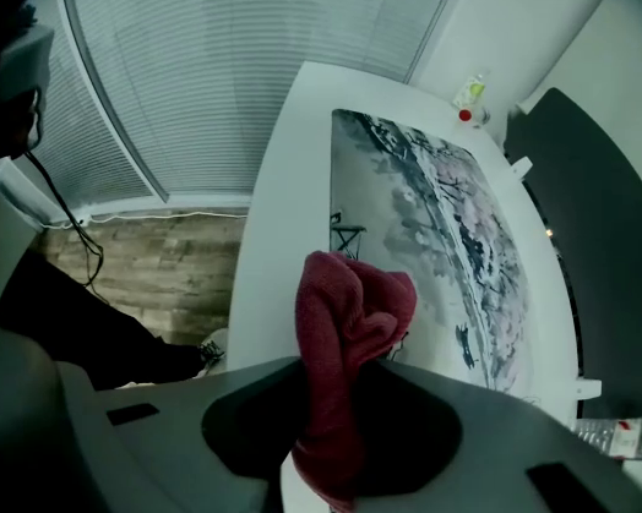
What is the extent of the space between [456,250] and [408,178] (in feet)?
0.359

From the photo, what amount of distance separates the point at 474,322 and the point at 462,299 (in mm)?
28

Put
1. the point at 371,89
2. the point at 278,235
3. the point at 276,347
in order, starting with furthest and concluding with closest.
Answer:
1. the point at 371,89
2. the point at 278,235
3. the point at 276,347

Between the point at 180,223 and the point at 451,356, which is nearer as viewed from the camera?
the point at 451,356

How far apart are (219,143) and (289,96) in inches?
25.76

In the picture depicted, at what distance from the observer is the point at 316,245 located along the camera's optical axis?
6.26 inches

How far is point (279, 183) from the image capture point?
183 mm

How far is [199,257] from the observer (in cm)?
89.2

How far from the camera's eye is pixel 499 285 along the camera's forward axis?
0.169 meters

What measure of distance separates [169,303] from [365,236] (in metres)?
1.029

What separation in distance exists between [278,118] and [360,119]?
0.431 ft

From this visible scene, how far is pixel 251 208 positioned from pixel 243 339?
0.372ft

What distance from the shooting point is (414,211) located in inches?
7.53

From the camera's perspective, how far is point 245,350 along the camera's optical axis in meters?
0.120

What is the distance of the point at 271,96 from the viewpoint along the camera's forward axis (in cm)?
54.8

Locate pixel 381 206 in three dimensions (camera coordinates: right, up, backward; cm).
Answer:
(6.4, 5.4, -18.7)

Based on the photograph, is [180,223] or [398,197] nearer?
[398,197]

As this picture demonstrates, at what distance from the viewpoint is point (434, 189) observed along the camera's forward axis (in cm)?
21.5

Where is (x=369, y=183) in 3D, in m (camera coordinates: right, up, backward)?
(0.054, 0.084, -0.199)

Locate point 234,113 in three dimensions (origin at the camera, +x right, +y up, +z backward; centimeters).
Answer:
(-35.2, 56.9, -60.4)

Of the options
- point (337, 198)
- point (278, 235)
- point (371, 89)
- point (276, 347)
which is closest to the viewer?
point (276, 347)

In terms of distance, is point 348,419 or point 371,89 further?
point 371,89

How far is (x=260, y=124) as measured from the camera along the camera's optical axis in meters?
0.657
